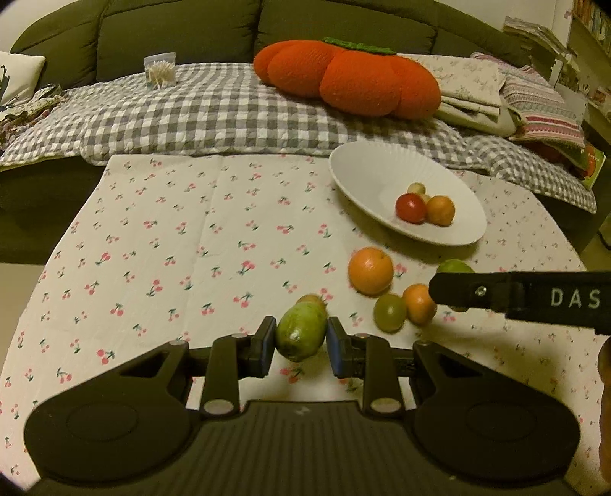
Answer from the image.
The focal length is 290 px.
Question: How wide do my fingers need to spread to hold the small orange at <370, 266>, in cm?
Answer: Roughly 4.0 cm.

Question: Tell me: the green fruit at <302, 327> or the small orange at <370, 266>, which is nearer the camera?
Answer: The green fruit.

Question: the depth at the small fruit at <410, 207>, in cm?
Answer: Roughly 30.0 cm.

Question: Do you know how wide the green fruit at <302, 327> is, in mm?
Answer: Roughly 24 mm.

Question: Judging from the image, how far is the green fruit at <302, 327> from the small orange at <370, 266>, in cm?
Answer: Roughly 11.2 cm.

